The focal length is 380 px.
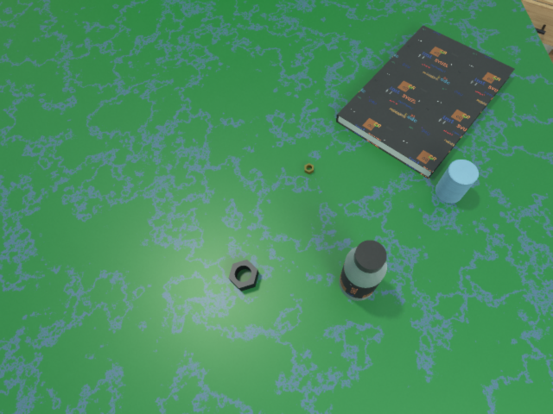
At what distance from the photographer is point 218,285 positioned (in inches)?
18.99

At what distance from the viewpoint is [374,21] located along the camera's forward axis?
0.663 meters

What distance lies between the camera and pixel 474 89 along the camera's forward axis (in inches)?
22.21

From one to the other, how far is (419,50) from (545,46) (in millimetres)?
978

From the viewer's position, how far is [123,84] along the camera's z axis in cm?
63.9

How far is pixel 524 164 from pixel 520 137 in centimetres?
4.5

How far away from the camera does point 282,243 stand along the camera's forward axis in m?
0.500

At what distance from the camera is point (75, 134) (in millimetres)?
600

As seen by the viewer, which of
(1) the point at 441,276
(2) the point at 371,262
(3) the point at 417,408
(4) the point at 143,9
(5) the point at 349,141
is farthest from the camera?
(4) the point at 143,9

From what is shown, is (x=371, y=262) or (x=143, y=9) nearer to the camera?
(x=371, y=262)

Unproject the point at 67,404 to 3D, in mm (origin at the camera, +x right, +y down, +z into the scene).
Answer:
(-237, 224, 435)

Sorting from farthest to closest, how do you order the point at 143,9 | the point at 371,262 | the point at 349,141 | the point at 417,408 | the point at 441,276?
the point at 143,9 > the point at 349,141 > the point at 441,276 > the point at 417,408 > the point at 371,262

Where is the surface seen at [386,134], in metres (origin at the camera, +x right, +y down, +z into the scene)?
(0.155, -0.102, 0.540)

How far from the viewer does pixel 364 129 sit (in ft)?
1.793

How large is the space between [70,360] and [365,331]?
1.147 feet

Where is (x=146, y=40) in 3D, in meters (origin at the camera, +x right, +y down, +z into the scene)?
(-0.230, -0.296, 0.680)

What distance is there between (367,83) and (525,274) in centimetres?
33.7

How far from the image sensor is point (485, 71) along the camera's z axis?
57.7cm

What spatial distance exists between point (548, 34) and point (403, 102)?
97.0 cm

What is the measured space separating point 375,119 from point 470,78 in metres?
0.163

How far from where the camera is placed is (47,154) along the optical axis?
587mm

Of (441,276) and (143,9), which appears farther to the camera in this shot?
(143,9)

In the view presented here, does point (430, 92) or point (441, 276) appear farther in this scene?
point (430, 92)
